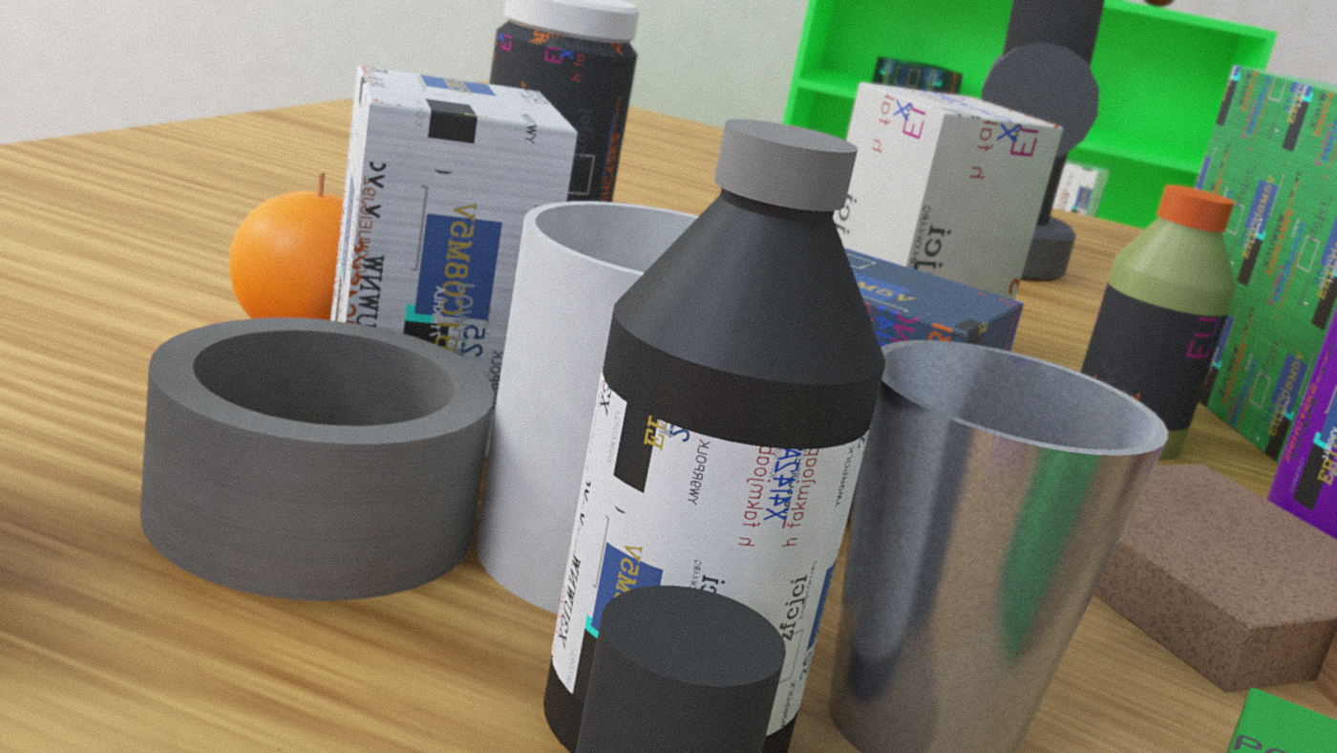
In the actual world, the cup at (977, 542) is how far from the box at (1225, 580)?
6.6 inches

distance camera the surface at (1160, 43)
94.9 inches

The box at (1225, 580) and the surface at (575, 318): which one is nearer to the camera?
the surface at (575, 318)

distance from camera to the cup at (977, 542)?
12.4 inches

